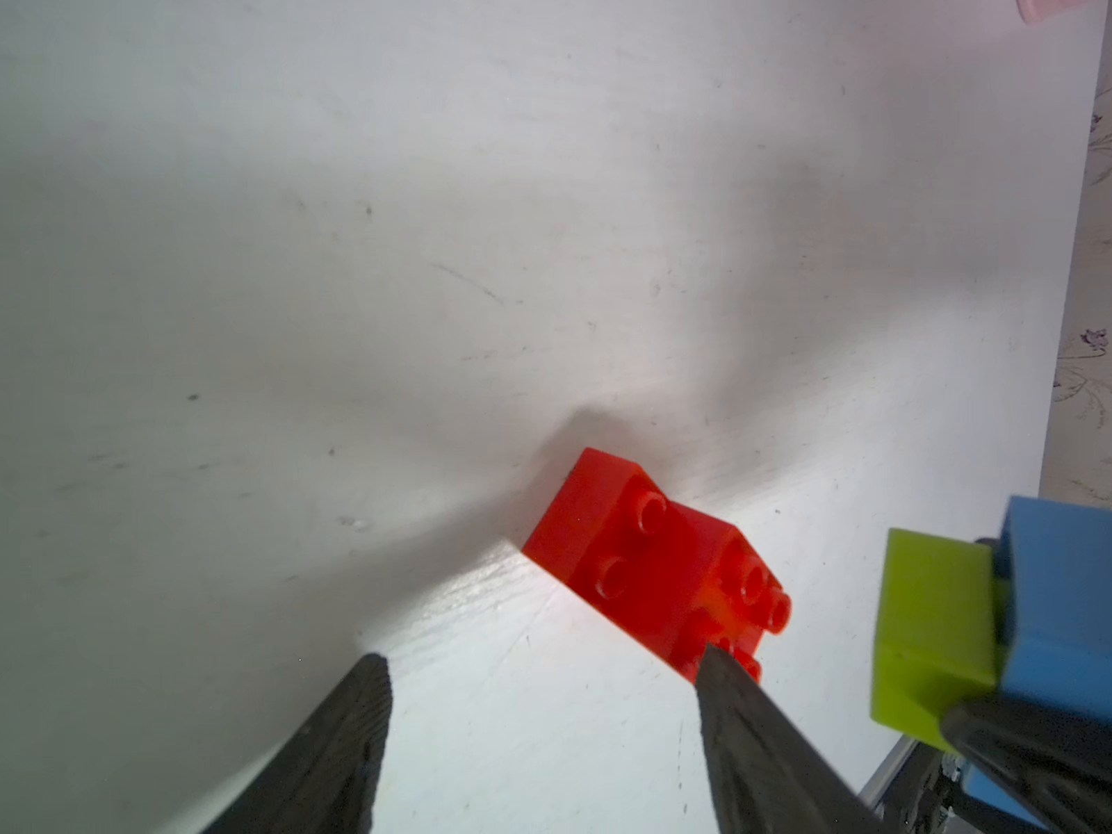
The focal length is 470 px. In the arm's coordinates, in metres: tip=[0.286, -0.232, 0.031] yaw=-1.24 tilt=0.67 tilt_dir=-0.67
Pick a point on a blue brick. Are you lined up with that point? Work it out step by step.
Blue brick: at (1100, 614)
Going straight down, the gripper lands at: (496, 621)
Error right in the picture ≈ 0.087 m
Error up in the picture ≈ 0.013 m
Picture right, in the arm's axes = (cos(yaw), sin(yaw)) = (cos(-1.24), sin(-1.24)) = (0.325, -0.946)
Picture up, in the arm's axes = (-sin(yaw), cos(yaw)) = (0.946, 0.325)
Move = error right · picture right + error up · picture up = 0.087 · (0.325, -0.946) + 0.013 · (0.946, 0.325) = (0.041, -0.078) m
Target = tip + move = (0.286, -0.232) + (0.041, -0.078) = (0.327, -0.310) m
Distance to move = √(0.041² + (-0.078)²) = 0.088 m
Lined up (within 0.02 m)? 0.088 ≥ 0.02, so no
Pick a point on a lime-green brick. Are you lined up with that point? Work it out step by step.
Lime-green brick: at (934, 628)
Going straight down, the gripper lands at: (496, 621)
Error right in the picture ≈ 0.079 m
Error up in the picture ≈ 0.002 m
Picture right, in the arm's axes = (cos(yaw), sin(yaw)) = (cos(-1.24), sin(-1.24)) = (0.325, -0.946)
Picture up, in the arm's axes = (-sin(yaw), cos(yaw)) = (0.946, 0.325)
Move = error right · picture right + error up · picture up = 0.079 · (0.325, -0.946) + 0.002 · (0.946, 0.325) = (0.028, -0.074) m
Target = tip + move = (0.286, -0.232) + (0.028, -0.074) = (0.314, -0.306) m
Distance to move = √(0.028² + (-0.074)²) = 0.079 m
Lined up (within 0.02 m)? 0.079 ≥ 0.02, so no
